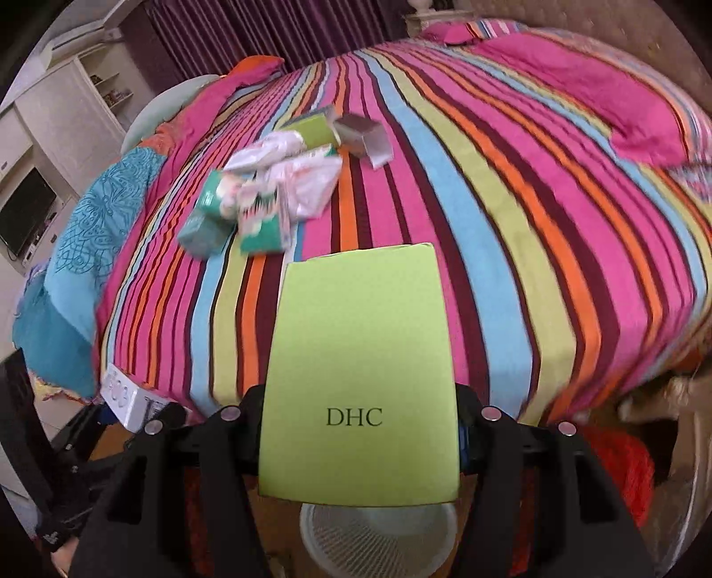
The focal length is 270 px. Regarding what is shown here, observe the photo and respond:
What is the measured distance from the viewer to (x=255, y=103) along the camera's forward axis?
80.5cm

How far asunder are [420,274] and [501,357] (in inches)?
4.43

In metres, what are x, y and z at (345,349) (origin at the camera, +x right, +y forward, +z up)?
(-0.005, 0.081, -0.017)

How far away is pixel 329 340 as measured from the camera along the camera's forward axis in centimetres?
8.4

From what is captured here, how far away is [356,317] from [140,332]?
37.4cm

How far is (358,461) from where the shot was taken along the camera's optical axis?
63mm

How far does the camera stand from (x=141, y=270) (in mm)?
381

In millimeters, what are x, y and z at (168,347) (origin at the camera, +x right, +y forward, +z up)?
(-227, 257, -66)

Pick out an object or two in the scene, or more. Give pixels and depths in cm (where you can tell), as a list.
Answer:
- lime-green DHC box [361, 378]: 7.6 cm
- TV [27, 214]

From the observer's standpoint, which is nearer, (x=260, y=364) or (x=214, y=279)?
(x=260, y=364)

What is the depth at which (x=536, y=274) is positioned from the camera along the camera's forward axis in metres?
0.172

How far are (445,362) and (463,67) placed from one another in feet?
2.353

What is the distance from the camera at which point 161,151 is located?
55.6 centimetres

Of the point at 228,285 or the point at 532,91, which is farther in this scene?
the point at 532,91

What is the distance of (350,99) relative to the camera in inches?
18.29

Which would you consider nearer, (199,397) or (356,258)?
(356,258)

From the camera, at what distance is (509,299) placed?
0.172 m

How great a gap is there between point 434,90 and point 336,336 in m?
0.520
